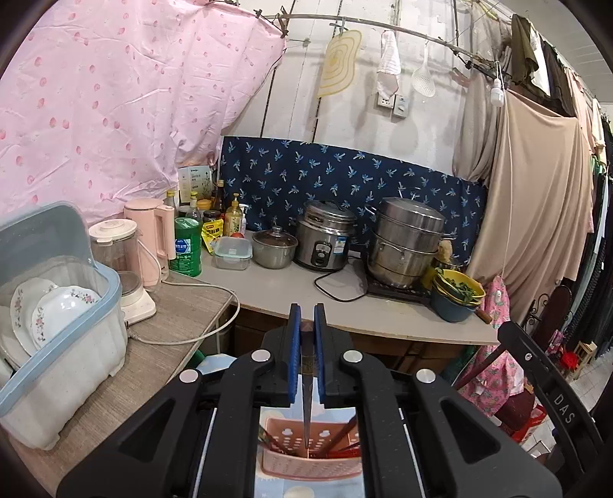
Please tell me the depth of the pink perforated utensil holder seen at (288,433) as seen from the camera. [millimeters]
283 millimeters
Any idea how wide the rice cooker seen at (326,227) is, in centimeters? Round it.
23 centimeters
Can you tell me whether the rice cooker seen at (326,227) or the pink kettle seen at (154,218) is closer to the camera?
the pink kettle
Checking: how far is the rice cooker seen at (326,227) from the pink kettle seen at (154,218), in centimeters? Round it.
62 centimeters
